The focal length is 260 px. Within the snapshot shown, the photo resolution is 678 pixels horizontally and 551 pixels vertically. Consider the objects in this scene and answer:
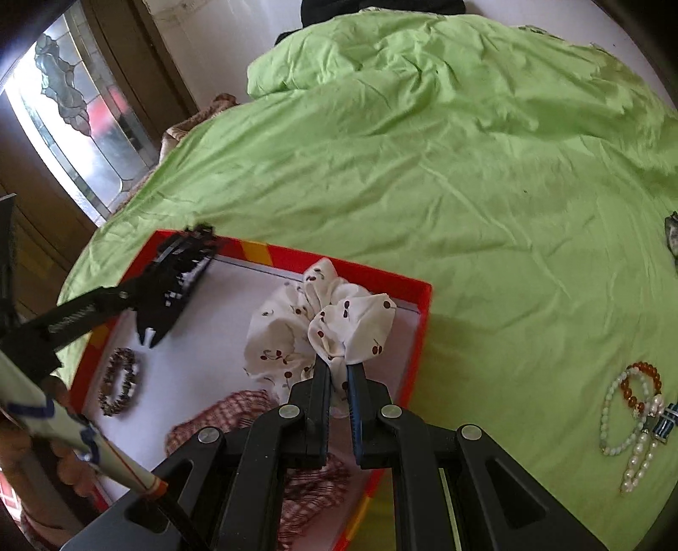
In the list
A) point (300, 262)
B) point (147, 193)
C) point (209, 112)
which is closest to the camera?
point (300, 262)

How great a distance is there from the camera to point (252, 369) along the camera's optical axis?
0.126m

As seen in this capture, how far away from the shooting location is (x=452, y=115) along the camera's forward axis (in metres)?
0.262

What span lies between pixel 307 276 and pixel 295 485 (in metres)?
0.107

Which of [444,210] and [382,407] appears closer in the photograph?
[382,407]

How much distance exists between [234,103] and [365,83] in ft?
1.369

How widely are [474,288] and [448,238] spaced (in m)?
0.046

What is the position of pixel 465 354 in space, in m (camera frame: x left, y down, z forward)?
(-0.076, 0.036, 0.136)

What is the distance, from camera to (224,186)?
0.284 meters

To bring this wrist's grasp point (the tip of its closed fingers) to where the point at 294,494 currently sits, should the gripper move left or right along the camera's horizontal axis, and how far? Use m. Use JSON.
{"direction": "left", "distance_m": 0.018}

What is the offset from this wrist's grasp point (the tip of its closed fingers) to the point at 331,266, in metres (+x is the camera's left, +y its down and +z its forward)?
(0.003, -0.050, 0.013)

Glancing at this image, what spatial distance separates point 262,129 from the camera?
301 millimetres

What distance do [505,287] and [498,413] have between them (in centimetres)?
8.3

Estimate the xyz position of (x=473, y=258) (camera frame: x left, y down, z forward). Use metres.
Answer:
(-0.099, -0.024, 0.167)

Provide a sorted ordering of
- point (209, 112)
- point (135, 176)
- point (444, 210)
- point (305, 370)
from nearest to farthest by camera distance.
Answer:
point (305, 370) < point (444, 210) < point (209, 112) < point (135, 176)

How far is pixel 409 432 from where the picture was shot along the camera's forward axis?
0.065 metres

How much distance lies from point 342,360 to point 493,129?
13.39 inches

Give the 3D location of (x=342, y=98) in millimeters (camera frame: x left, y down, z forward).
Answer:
(-10, -252, 271)

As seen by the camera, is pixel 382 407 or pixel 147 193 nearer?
pixel 382 407

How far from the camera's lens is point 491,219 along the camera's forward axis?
0.178m

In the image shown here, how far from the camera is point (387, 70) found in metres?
0.260

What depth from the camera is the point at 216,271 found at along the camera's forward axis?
202 millimetres

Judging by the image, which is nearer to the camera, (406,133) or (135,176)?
(406,133)

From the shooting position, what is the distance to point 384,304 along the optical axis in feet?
0.405

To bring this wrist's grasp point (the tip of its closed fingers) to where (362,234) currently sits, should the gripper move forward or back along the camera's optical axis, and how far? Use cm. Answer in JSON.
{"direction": "forward", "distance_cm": 7.2}

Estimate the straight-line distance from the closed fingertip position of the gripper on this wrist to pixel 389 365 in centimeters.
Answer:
3.4

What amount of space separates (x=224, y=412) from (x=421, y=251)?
0.163 m
